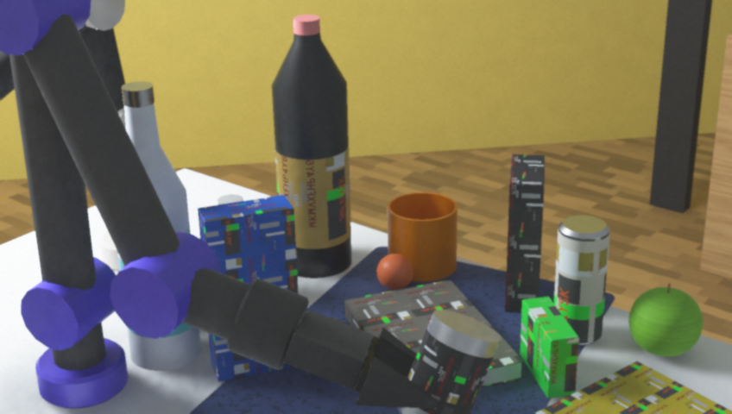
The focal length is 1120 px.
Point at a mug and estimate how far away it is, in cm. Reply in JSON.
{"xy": [424, 236], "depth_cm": 132.5}
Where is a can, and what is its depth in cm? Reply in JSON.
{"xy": [582, 274], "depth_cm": 116.9}
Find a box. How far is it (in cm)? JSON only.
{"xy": [524, 229], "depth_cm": 123.1}
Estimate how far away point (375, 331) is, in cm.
120.3
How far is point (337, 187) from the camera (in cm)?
132.8
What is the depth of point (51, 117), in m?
1.011
